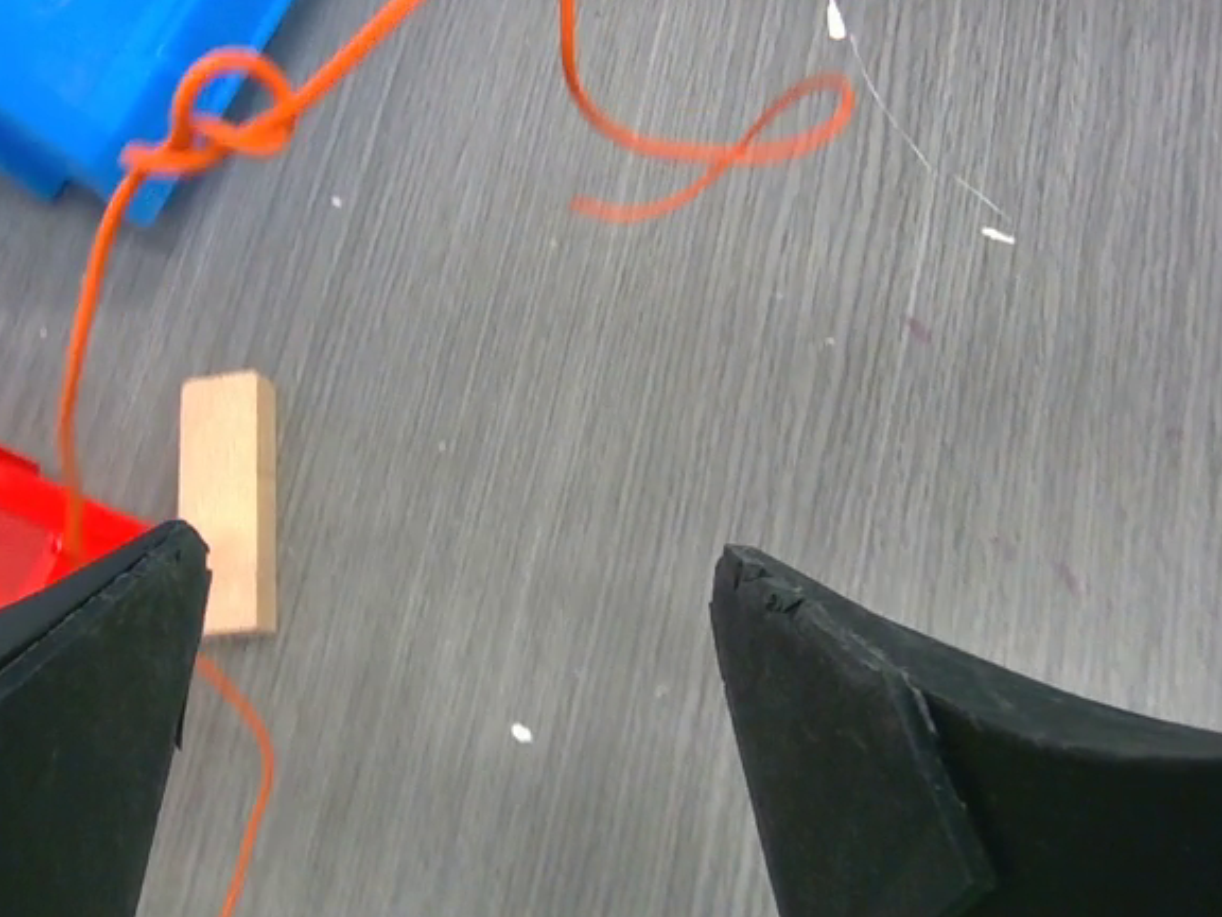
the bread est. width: bread not visible
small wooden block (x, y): column 228, row 495
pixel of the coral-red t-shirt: not visible
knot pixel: column 208, row 128
